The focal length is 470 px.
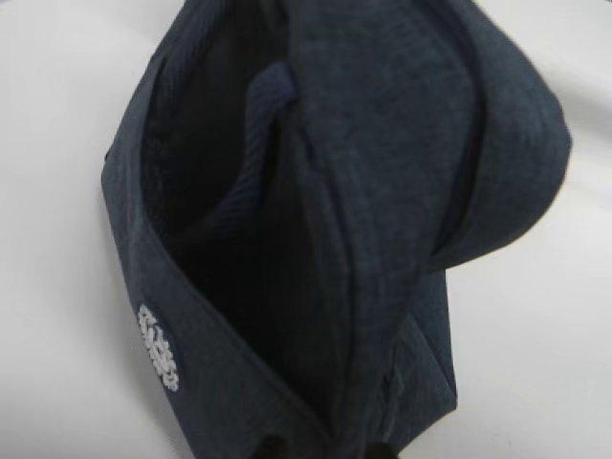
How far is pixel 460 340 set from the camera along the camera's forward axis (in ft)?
0.92

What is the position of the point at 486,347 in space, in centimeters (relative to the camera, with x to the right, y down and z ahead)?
(10.7, 7.9, 28.2)

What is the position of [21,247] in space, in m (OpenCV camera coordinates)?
(-0.168, 0.019, 0.280)

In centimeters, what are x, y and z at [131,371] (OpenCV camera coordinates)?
(-9.0, 8.1, 24.4)

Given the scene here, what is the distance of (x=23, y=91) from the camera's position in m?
0.35

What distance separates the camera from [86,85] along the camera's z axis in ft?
1.18

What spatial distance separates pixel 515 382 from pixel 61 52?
0.40m

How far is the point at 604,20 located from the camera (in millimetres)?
521

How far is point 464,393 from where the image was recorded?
263 millimetres

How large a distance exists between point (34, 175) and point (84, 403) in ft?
0.51

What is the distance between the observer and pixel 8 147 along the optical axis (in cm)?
31.8

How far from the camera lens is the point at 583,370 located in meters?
0.28

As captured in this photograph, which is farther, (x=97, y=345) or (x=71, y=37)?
(x=71, y=37)

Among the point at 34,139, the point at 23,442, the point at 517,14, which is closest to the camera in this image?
the point at 23,442

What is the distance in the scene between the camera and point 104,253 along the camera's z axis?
28.0 centimetres

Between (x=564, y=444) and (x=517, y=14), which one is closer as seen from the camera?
(x=564, y=444)

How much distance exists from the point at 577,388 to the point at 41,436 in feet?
0.94

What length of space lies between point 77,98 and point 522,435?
36.3 centimetres

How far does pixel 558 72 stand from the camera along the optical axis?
451mm

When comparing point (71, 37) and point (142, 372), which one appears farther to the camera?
point (71, 37)

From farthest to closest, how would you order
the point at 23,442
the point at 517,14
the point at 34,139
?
the point at 517,14 > the point at 34,139 > the point at 23,442

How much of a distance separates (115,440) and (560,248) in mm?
299

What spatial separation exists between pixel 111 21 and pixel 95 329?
27.6 cm
